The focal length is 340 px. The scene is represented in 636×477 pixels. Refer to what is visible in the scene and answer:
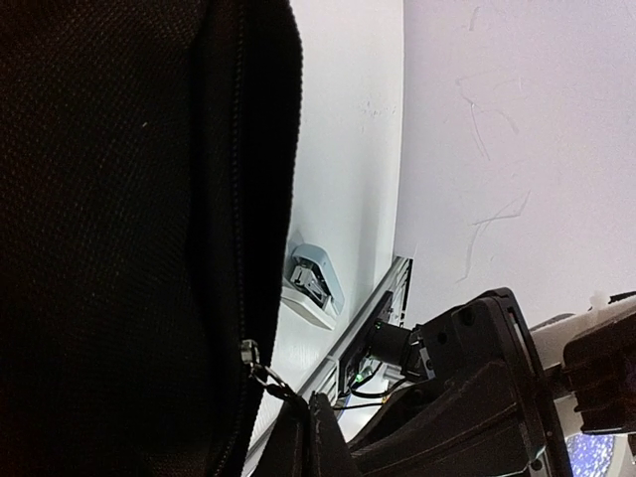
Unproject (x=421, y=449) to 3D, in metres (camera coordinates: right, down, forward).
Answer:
(0.037, 0.071, 0.090)

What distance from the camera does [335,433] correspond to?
0.229ft

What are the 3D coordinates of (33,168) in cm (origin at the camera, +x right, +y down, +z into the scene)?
(-6.6, -1.5, 6.1)

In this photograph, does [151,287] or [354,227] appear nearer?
[151,287]

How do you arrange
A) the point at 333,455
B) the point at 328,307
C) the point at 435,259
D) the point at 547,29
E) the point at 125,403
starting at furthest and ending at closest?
the point at 435,259 > the point at 547,29 > the point at 328,307 > the point at 125,403 > the point at 333,455

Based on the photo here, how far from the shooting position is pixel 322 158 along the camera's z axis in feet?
1.00

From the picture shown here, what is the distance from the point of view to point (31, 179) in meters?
0.06

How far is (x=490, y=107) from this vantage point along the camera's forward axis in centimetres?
46.2

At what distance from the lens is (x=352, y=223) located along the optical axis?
15.68 inches

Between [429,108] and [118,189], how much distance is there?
20.96 inches

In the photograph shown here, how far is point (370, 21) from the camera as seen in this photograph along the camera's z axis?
1.119 ft

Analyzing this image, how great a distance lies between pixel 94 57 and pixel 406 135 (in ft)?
1.78

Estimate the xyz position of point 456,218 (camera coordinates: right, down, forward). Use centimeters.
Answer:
(26.0, -2.5, 56.1)

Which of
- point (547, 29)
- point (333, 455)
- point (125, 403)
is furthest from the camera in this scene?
point (547, 29)

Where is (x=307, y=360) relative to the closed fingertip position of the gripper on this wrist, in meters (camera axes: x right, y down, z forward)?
(-0.003, 0.094, 0.275)

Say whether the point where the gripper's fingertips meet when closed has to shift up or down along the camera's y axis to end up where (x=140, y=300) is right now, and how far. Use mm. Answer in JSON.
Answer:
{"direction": "up", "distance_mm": 31}

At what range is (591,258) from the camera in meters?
0.45

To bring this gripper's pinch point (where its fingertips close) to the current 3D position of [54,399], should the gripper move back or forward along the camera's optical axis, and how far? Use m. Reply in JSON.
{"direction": "back", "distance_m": 0.028}

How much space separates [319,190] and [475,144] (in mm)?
339

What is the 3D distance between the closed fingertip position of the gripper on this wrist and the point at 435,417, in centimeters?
4.3

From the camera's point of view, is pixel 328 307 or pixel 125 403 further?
pixel 328 307

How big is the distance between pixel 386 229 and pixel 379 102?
20.6cm

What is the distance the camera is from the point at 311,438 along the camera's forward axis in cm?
6.9

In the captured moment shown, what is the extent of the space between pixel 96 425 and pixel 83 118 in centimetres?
8.7

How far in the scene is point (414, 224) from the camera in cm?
60.4

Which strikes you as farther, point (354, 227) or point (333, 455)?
point (354, 227)

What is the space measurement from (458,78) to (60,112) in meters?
0.55
